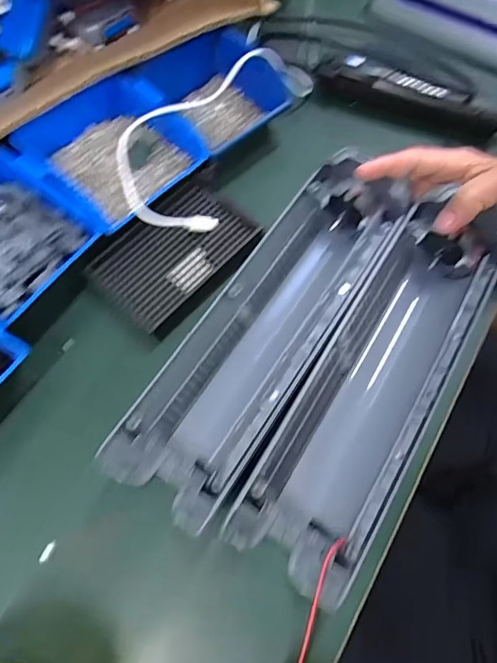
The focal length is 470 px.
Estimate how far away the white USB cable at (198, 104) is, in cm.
44.2
